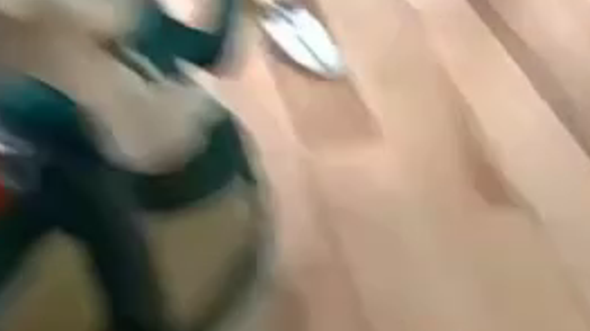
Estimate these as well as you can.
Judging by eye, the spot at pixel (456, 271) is 30 cm from the camera.
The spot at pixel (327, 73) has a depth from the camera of 42 cm.
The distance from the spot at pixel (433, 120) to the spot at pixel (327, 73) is 7 cm.
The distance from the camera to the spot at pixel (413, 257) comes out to 31 cm.
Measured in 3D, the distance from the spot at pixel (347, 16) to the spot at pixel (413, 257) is 20 cm.
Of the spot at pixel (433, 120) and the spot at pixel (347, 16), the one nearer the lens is the spot at pixel (433, 120).
